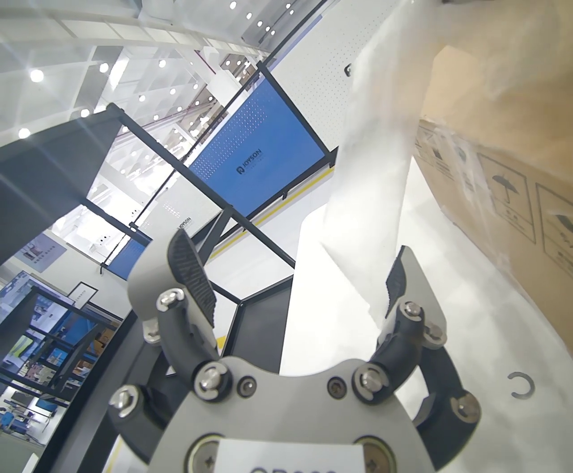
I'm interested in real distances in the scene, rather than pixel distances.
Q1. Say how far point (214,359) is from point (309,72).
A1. 234.3 centimetres

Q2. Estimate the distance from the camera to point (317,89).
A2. 193.4 centimetres

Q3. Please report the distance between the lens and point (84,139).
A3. 41.2 centimetres

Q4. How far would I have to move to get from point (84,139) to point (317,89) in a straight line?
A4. 202.3 centimetres

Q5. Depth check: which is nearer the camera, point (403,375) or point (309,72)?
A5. point (403,375)

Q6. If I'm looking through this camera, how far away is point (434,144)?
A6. 16.1 centimetres

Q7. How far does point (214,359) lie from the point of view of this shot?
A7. 6.8 centimetres

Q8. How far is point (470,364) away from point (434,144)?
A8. 18.4 centimetres

